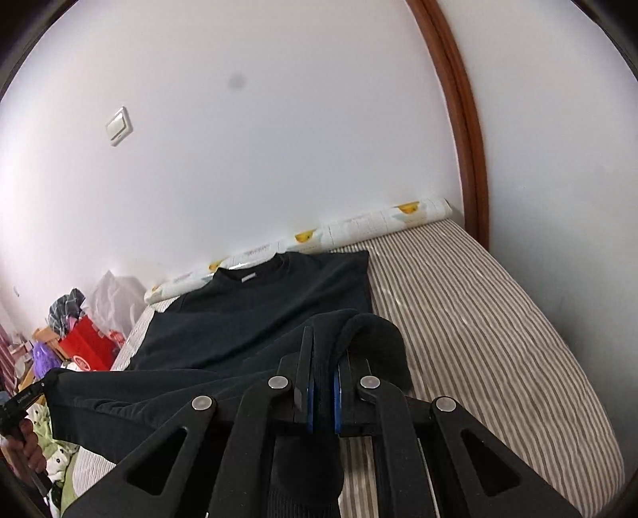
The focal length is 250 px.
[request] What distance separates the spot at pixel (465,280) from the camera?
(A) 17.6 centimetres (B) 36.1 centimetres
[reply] B
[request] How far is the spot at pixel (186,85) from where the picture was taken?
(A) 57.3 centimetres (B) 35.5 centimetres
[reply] B
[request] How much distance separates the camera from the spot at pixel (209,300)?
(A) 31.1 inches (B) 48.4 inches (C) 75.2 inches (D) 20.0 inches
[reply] D
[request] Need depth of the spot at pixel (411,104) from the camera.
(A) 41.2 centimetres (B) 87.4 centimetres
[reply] A
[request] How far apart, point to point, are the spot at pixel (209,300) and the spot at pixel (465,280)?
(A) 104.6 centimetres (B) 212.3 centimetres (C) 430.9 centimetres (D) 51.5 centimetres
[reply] D
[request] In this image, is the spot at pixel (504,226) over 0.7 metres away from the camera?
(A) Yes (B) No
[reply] B
